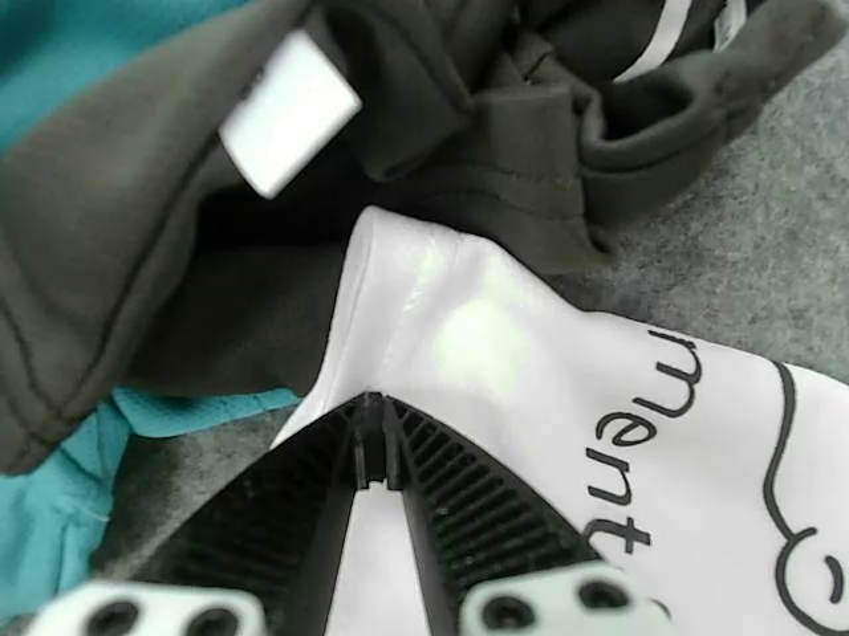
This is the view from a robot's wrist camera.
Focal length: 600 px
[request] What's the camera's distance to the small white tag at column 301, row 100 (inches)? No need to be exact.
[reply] Looks like 3 inches.
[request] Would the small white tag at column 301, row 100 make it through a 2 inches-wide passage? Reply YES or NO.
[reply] YES
